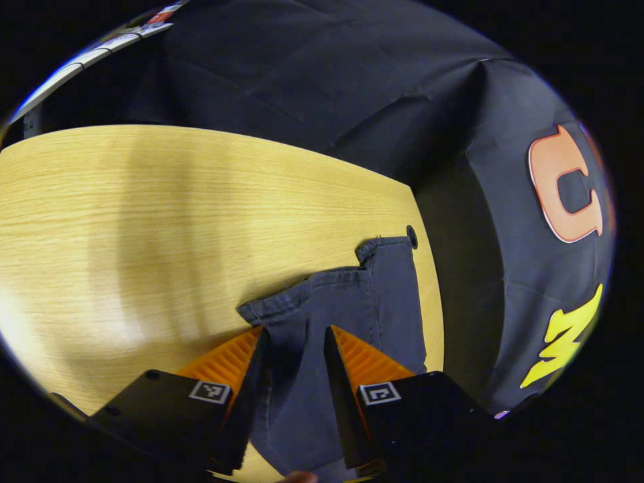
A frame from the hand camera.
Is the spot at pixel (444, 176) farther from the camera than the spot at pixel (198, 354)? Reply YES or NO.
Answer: YES
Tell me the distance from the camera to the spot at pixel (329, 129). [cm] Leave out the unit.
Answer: 48.0
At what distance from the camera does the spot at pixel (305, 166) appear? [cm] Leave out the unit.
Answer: 23.8
